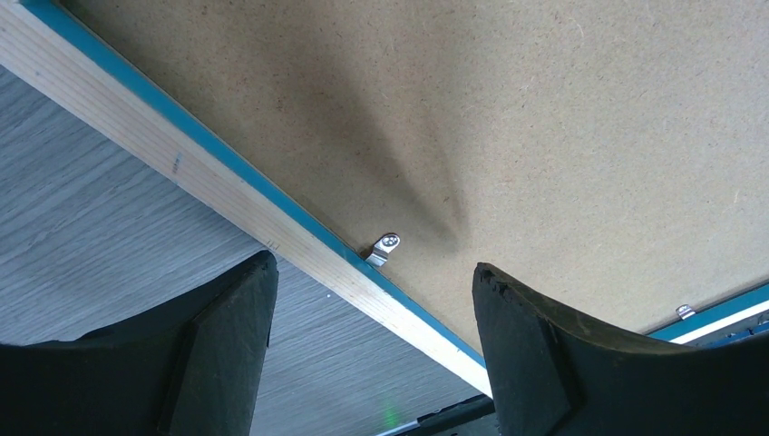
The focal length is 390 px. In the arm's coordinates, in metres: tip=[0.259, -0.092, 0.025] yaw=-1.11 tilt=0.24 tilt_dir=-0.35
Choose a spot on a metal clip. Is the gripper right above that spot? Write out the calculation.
Metal clip: at (384, 247)
Spot straight below the gripper: (370, 239)
Offset right in the image ≈ 0.006 m
Offset up in the image ≈ -0.005 m
Image right, in the arm's axes = (cos(yaw), sin(yaw)) = (cos(-1.11), sin(-1.11)) = (0.445, -0.896)
Image up, in the arm's axes = (-sin(yaw), cos(yaw)) = (0.896, 0.445)
Move = offset right × image right + offset up × image up = 0.006 × (0.445, -0.896) + (-0.005) × (0.896, 0.445) = (-0.002, -0.008) m
Goal = tip + move = (0.259, -0.092) + (-0.002, -0.008) = (0.257, -0.100) m
Length of the move = √((-0.002)² + (-0.008)²) = 0.008 m
Lined up (within 0.02 m)? 0.008 < 0.02, so yes
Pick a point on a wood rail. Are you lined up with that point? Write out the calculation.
Wood rail: at (227, 187)
Spot straight below the gripper: (370, 239)
Offset right in the image ≈ -0.045 m
Offset up in the image ≈ 0.040 m
Image right, in the arm's axes = (cos(yaw), sin(yaw)) = (cos(-1.11), sin(-1.11)) = (0.445, -0.896)
Image up, in the arm's axes = (-sin(yaw), cos(yaw)) = (0.896, 0.445)
Move = offset right × image right + offset up × image up = -0.045 × (0.445, -0.896) + 0.040 × (0.896, 0.445) = (0.016, 0.058) m
Goal = tip + move = (0.259, -0.092) + (0.016, 0.058) = (0.275, -0.034) m
Length of the move = √(0.016² + 0.058²) = 0.060 m
Lined up (within 0.02 m)? 0.060 ≥ 0.02, so no
